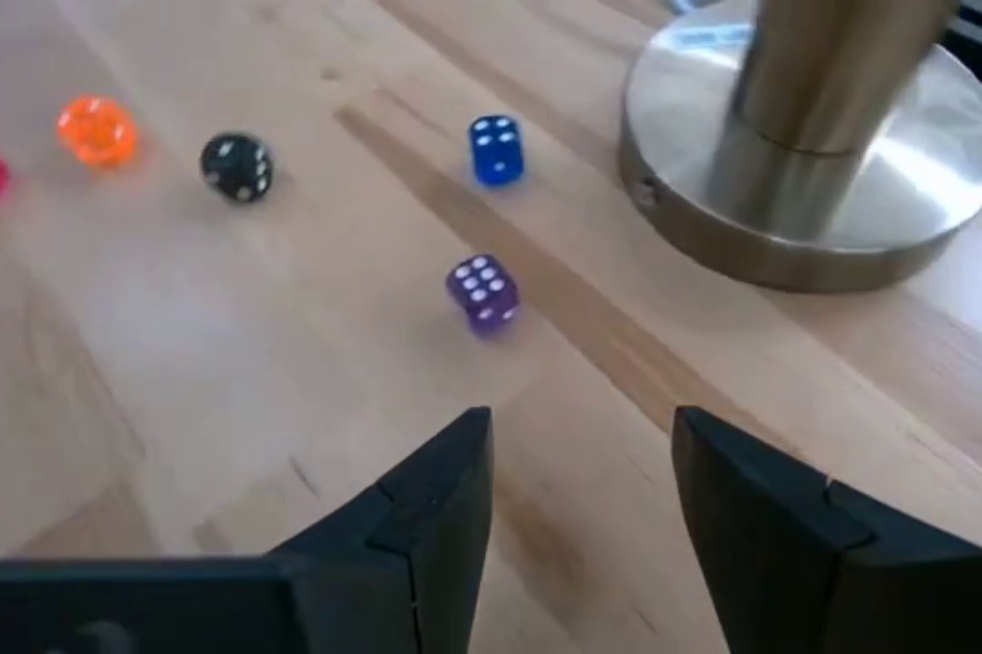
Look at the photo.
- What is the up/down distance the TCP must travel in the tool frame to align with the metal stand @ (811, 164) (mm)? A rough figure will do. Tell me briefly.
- 42 mm up in the tool frame.
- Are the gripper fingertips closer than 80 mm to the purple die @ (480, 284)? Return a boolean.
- True
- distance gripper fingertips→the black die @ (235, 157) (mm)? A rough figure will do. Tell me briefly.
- 126 mm away.
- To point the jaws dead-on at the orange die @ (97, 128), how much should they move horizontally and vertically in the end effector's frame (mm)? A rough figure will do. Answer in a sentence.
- It's 141 mm left and 50 mm up.
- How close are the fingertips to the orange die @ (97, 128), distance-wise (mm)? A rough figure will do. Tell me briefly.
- approx 174 mm
